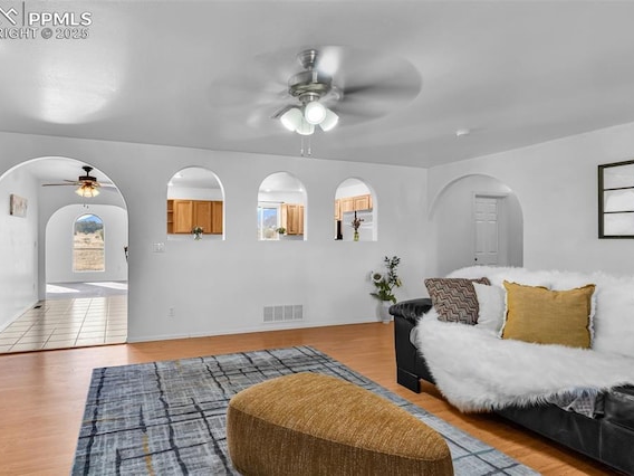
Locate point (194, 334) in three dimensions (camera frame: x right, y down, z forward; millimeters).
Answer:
(-1519, 1200, 5136)

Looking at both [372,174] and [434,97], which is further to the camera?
[372,174]

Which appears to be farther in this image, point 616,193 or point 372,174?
point 372,174

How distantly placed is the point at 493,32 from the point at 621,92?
1.58 metres

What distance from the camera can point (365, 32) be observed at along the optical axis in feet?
7.26

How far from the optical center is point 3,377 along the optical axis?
3.62 m

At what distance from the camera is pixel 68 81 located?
9.43ft

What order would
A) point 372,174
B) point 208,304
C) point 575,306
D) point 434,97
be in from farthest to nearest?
1. point 372,174
2. point 208,304
3. point 434,97
4. point 575,306

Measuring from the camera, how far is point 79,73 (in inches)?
108

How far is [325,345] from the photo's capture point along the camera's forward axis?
15.6 ft

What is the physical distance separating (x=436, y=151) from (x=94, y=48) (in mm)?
4067

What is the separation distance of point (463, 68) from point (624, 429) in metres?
2.22

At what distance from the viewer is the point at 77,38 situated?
2.27 meters

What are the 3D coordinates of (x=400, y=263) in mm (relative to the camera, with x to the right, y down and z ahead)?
(1278, 388, 6432)

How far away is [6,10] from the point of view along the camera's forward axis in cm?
198

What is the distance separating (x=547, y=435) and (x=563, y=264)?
8.52 ft

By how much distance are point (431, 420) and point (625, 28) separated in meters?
2.56

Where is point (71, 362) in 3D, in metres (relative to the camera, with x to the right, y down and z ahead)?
(-2.41, 1.23, 4.05)

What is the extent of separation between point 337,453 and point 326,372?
2.02 m

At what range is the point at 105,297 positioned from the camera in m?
8.41

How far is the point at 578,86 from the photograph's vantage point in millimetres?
3039

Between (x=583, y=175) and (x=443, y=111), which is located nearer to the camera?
(x=443, y=111)

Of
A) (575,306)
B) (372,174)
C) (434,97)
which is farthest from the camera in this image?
(372,174)
